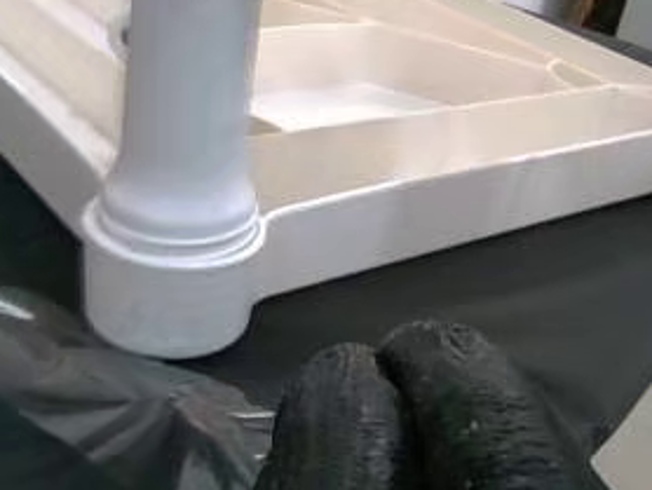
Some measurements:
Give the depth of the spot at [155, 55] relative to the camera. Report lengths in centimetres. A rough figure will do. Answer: Maybe 24 centimetres.
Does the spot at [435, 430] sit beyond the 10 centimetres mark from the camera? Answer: no
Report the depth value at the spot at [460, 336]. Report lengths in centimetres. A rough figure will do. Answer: Depth: 9 centimetres.
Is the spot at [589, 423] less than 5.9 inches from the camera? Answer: no
